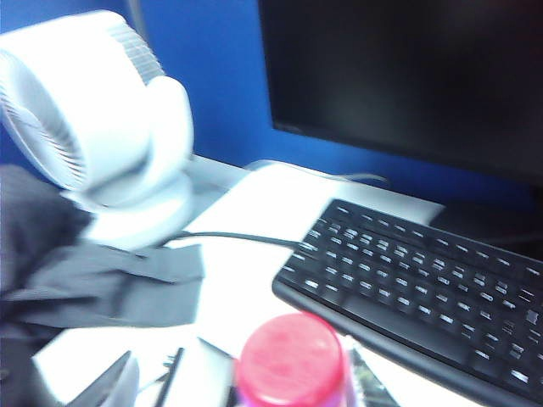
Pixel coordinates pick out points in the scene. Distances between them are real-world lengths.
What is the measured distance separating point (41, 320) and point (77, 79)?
0.832 feet

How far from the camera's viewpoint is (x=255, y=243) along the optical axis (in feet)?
1.564

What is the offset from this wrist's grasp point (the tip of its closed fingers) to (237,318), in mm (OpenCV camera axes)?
(-31, 80, 294)

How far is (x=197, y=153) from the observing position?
31.05 inches

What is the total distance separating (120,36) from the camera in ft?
1.556

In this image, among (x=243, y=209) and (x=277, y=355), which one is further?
(x=243, y=209)

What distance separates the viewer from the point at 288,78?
0.389 meters

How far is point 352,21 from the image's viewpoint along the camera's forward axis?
0.321m

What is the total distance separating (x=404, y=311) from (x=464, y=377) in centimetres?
6.9

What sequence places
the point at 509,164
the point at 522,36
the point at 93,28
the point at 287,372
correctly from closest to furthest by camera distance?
1. the point at 287,372
2. the point at 522,36
3. the point at 509,164
4. the point at 93,28

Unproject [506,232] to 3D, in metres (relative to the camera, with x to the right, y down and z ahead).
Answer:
(0.258, 0.034, 0.436)

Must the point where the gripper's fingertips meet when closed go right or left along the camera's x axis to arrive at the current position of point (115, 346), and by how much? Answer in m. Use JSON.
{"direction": "left", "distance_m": 0.145}

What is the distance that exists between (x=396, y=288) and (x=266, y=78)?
25.0 centimetres

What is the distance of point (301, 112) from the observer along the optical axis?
15.91 inches

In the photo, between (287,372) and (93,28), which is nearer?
(287,372)

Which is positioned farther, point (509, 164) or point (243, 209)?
point (243, 209)

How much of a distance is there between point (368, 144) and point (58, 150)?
0.367 metres

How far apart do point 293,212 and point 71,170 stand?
0.935 feet

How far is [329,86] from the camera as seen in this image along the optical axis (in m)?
0.368

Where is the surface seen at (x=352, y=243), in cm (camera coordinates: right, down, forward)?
(8.3, 4.5, 42.4)

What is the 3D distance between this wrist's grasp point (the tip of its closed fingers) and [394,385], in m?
0.281

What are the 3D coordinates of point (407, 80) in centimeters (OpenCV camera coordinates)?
(10.9, -10.1, 32.3)

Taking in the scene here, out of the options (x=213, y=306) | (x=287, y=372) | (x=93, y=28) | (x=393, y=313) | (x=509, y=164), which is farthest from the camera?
(x=93, y=28)

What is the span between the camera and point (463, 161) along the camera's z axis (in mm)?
339

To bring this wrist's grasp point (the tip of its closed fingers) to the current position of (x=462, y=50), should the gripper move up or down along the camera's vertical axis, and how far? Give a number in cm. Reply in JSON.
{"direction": "up", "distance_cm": 15.0}

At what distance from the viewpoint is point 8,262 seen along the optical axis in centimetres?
38.3

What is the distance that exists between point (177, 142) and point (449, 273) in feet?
1.195
